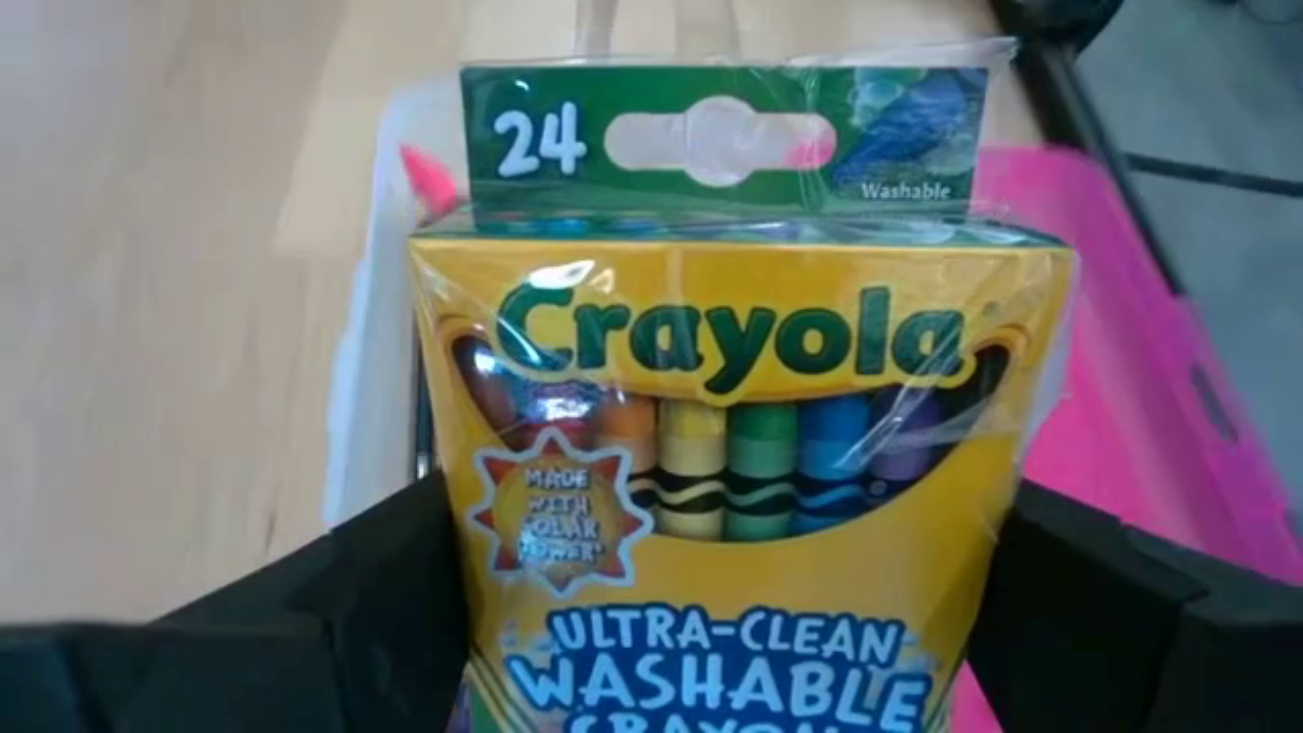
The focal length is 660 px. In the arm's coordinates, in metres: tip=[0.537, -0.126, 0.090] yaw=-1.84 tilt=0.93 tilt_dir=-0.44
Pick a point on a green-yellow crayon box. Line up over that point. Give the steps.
Green-yellow crayon box: at (735, 408)
Spot straight below the gripper: (712, 478)
Gap right in the picture ~ -0.010 m (measured in the arm's xy plane; from this camera angle, the point appears right of the landing spot)
Gap up in the picture ~ -0.008 m (measured in the arm's xy plane; from this camera angle, the point appears above the landing spot)
Picture right, in the arm's axes = (cos(yaw), sin(yaw)) = (cos(-1.84), sin(-1.84)) = (-0.266, -0.964)
Picture up, in the arm's axes = (-sin(yaw), cos(yaw)) = (0.964, -0.266)
Move = gap right * picture right + gap up * picture up = -0.010 * (-0.266, -0.964) + (-0.008) * (0.964, -0.266) = (-0.005, 0.012) m
Goal = tip + move = (0.537, -0.126) + (-0.005, 0.012) = (0.532, -0.114) m
Distance to move = sqrt((-0.005)**2 + 0.012**2) = 0.013 m
Already lined up (within 0.02 m)? 0.013 < 0.02, so yes
